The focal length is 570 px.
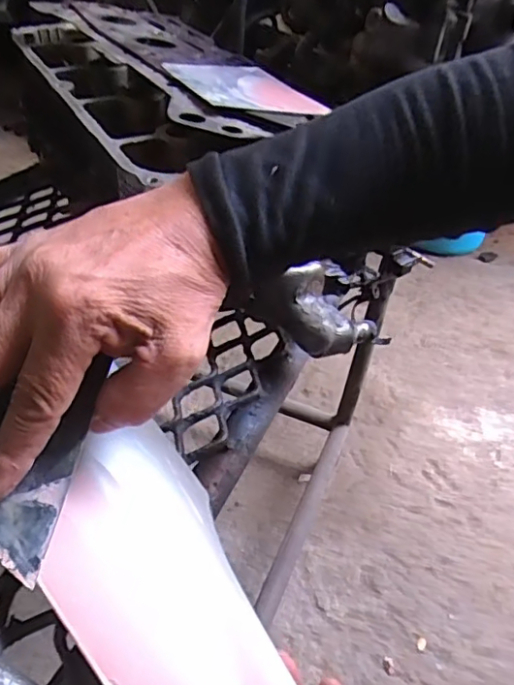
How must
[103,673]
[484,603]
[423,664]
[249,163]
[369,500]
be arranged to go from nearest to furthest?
1. [103,673]
2. [249,163]
3. [423,664]
4. [484,603]
5. [369,500]

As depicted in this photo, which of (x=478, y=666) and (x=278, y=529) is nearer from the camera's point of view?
(x=478, y=666)

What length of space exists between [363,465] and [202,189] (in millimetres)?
803

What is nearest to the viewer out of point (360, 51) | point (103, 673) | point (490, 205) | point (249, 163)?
point (103, 673)

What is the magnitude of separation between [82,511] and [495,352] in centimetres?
123.9

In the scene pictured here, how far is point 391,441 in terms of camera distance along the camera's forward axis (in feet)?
3.399

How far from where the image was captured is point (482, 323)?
1396mm

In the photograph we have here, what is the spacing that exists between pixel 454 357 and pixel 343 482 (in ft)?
1.597

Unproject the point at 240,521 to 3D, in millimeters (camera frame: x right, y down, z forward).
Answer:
(-26, 268, 841)

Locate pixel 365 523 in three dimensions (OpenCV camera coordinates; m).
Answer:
(0.164, 0.279, 0.879)

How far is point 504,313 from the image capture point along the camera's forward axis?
1453 mm

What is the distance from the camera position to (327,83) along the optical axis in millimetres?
475

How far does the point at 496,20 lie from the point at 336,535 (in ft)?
2.193

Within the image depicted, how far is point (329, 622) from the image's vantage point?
0.745 meters

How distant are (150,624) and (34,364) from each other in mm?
116

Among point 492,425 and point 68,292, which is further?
point 492,425

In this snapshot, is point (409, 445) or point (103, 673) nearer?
point (103, 673)

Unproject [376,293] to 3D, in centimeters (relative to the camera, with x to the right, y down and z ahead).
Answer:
(9.6, -4.0, 47.0)

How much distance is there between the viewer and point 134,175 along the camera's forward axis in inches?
13.57

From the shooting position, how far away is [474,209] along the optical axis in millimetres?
287

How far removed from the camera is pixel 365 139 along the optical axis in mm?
264

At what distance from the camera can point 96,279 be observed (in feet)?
0.704

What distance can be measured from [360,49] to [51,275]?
33.9cm
